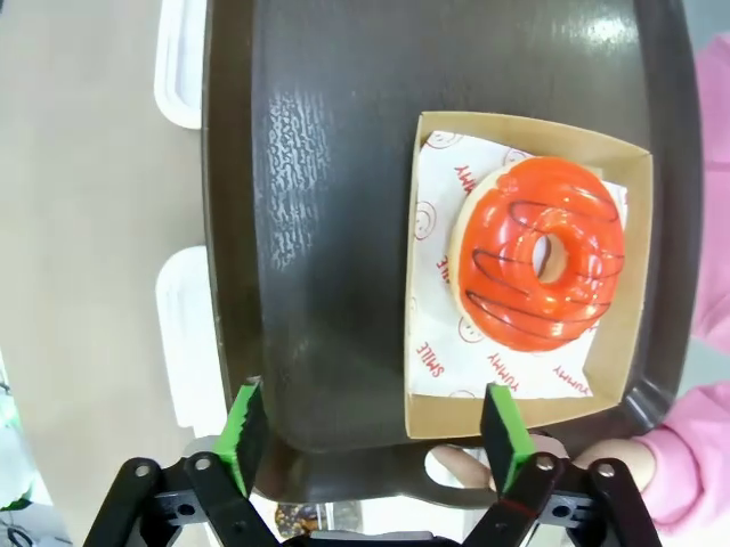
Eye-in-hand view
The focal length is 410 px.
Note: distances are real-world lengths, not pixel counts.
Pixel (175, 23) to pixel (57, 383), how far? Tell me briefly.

About 40.7 centimetres apart.

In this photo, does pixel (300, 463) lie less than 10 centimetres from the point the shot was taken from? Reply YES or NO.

NO

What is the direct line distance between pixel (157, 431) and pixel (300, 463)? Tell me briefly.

Looks like 27.7 centimetres.

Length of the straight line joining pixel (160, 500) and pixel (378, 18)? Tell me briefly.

roughly 21.9 centimetres

